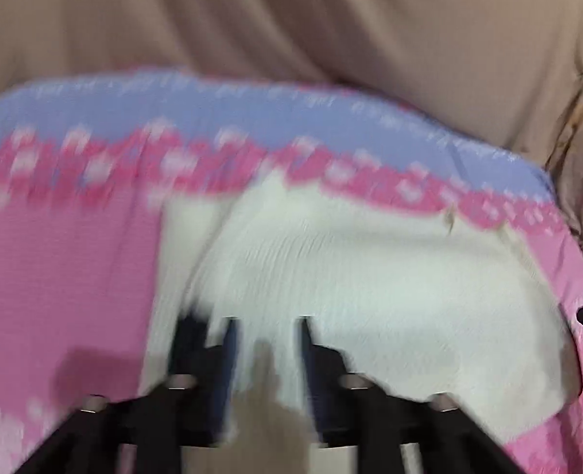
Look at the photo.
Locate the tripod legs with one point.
can't see any tripod legs
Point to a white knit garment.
[366, 282]
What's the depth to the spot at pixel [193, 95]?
14.4in
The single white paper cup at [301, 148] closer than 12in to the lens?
single white paper cup not found
